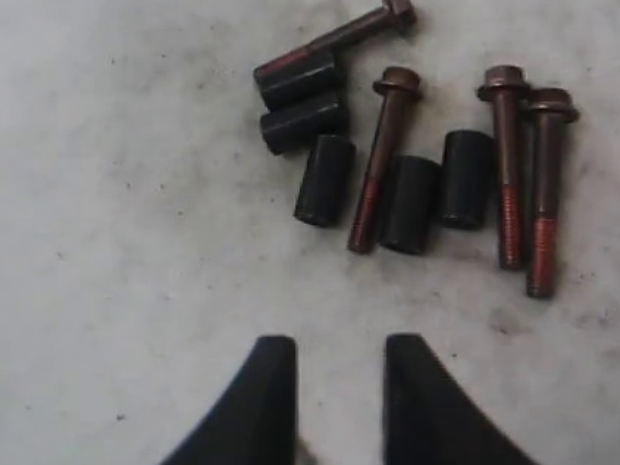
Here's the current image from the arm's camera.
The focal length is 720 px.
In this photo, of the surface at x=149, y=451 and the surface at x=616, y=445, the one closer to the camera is the surface at x=616, y=445.
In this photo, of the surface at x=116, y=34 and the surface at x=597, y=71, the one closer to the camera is the surface at x=597, y=71.
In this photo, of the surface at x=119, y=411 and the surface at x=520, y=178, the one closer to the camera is the surface at x=520, y=178.
